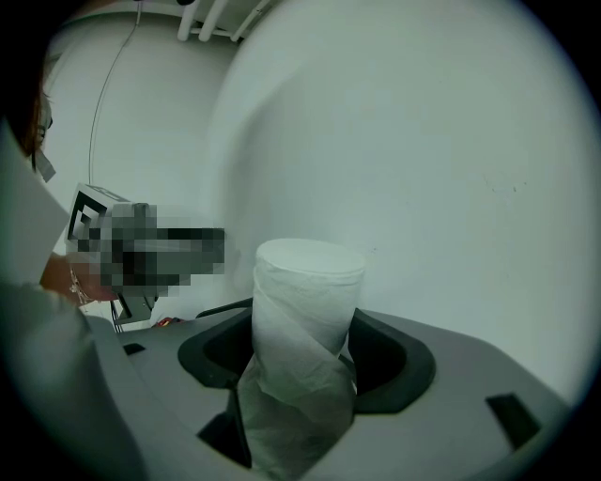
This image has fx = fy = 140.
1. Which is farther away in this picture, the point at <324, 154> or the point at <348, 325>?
the point at <324, 154>
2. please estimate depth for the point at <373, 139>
about 7.6cm
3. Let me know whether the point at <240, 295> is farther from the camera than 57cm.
no
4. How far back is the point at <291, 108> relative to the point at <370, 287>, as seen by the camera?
about 3.6cm
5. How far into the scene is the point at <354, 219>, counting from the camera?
about 9.1cm
